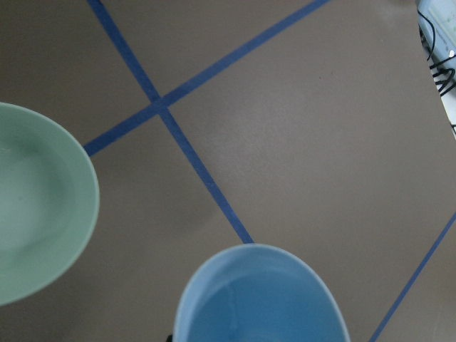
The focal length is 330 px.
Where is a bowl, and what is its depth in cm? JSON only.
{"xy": [50, 194], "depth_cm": 24.0}
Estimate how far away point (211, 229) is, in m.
0.311
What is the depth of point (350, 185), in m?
0.408
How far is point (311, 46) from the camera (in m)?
0.375
